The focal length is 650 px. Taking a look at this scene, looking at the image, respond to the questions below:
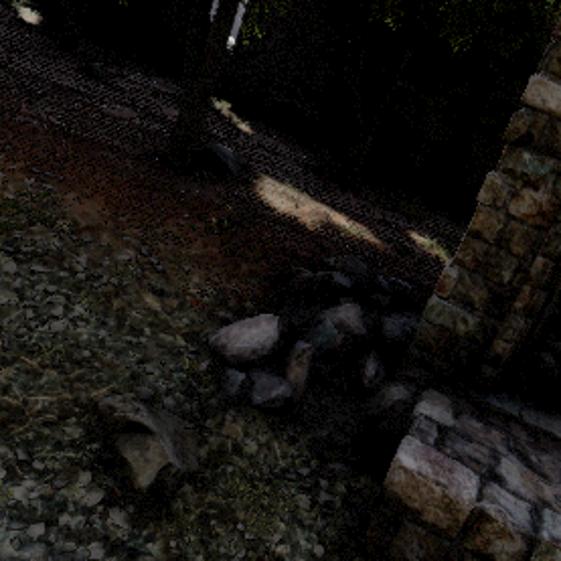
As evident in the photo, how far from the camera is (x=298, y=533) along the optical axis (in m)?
6.84

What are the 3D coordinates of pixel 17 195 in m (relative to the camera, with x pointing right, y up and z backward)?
(-3.92, 1.30, -9.87)

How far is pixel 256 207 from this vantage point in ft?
40.2

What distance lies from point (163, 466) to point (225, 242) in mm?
4728

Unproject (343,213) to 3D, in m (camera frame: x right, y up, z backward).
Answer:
(1.47, 1.57, -14.73)

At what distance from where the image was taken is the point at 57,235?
9.42 meters

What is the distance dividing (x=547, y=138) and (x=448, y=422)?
350cm

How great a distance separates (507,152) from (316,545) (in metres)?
4.92

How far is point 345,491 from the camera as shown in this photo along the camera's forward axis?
7.49 m

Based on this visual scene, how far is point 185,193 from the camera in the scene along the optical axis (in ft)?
38.0

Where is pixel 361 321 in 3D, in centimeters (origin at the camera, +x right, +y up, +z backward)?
(114, -53, -891)

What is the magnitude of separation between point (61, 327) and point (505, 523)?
17.8 feet

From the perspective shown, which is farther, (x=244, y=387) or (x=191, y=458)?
(x=244, y=387)

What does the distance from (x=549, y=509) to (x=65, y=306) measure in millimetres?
6066

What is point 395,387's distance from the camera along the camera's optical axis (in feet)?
26.9

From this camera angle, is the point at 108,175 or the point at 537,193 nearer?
the point at 537,193

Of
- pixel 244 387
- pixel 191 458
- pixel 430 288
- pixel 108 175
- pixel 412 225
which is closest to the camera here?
pixel 191 458

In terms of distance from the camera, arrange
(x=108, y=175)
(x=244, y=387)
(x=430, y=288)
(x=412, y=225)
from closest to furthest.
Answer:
1. (x=244, y=387)
2. (x=108, y=175)
3. (x=430, y=288)
4. (x=412, y=225)

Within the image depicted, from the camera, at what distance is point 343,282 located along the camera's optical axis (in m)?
9.97

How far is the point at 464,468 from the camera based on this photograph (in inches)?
263

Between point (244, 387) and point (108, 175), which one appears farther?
point (108, 175)

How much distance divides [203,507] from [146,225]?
495cm

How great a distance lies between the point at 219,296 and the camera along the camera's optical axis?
375 inches
